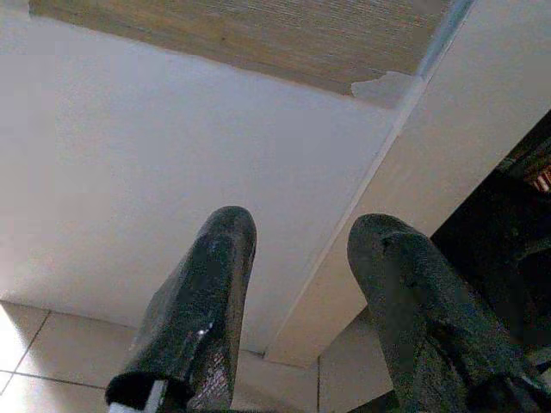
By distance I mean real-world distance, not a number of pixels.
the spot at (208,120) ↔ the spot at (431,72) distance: 7.1 in.
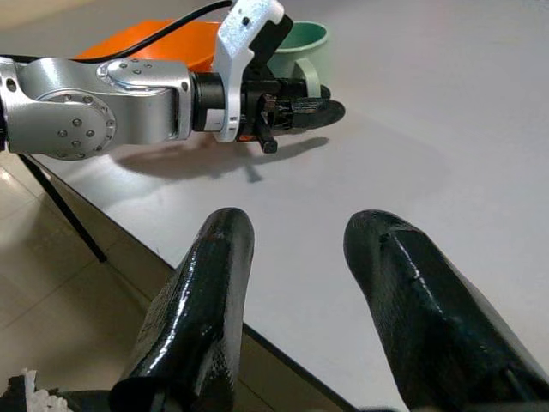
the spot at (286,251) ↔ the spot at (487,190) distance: 6.7 in.
